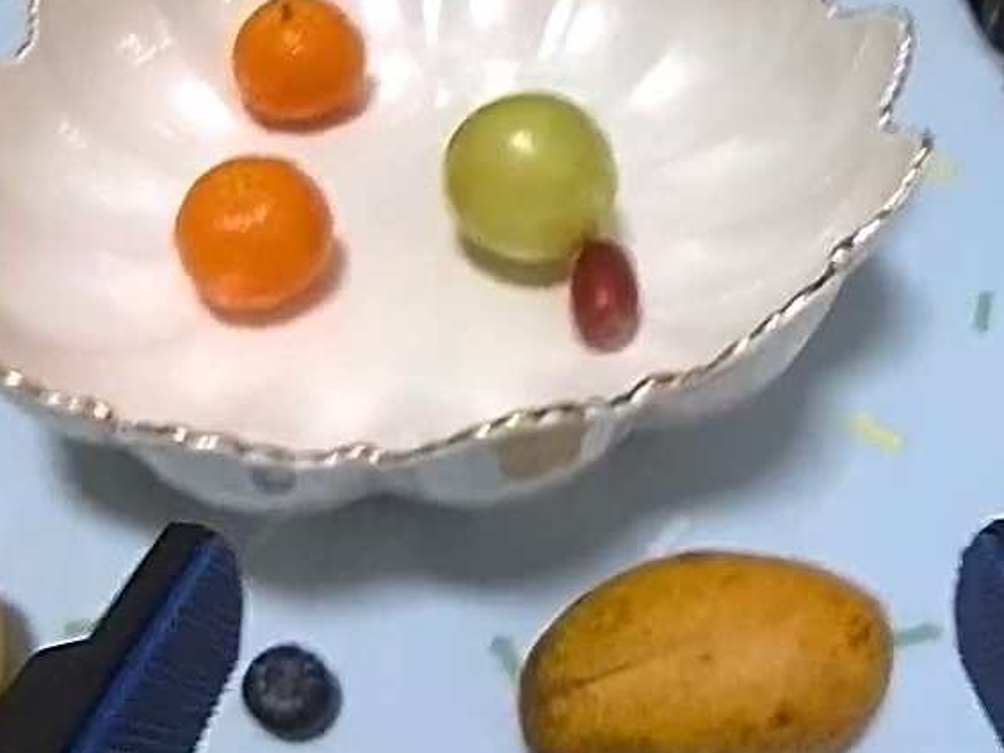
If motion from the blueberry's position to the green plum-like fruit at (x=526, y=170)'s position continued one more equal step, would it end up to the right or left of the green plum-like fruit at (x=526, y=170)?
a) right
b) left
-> a) right
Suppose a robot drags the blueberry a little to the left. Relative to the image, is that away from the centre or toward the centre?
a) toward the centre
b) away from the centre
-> b) away from the centre
